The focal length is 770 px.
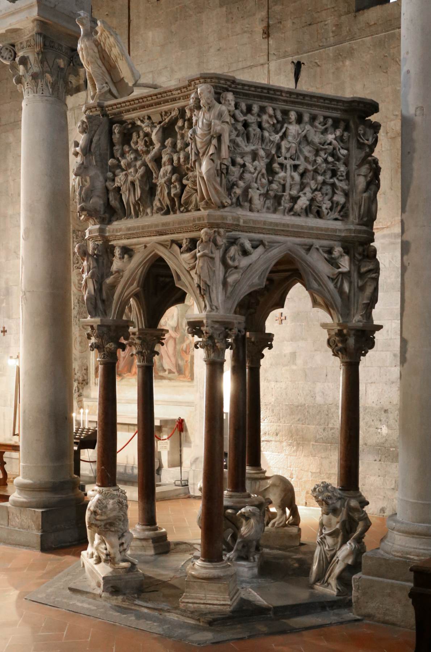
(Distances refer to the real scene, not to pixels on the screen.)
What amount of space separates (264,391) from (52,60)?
18.6ft

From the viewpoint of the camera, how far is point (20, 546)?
8844mm

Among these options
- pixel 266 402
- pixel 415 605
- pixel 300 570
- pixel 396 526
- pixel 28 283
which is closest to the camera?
pixel 415 605

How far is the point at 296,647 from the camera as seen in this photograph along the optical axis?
18.4 ft

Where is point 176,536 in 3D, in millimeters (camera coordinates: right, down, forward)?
(-472, 2556, 9383)

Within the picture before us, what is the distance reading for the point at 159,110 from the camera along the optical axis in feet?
22.0

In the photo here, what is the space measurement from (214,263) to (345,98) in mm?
1913

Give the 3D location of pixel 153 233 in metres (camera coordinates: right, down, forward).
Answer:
(-0.54, -0.81, 6.73)

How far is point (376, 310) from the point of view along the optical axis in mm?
10797

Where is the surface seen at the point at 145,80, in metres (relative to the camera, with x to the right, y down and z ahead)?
(-1.22, -4.28, 13.50)

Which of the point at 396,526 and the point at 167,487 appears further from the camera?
the point at 167,487

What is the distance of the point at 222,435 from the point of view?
6348 millimetres

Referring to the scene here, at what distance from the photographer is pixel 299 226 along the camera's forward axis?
21.7 ft

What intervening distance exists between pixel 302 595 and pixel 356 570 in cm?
54

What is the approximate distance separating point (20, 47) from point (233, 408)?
5073 millimetres

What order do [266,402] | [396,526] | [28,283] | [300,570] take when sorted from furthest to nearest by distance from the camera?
1. [266,402]
2. [28,283]
3. [300,570]
4. [396,526]

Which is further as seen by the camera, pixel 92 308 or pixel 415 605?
pixel 92 308

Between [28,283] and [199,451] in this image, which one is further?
[199,451]

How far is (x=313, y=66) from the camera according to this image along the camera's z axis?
11445 millimetres

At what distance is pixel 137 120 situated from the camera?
6910mm

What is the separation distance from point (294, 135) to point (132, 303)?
258 centimetres

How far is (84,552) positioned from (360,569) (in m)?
2.59

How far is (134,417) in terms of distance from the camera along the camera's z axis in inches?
535
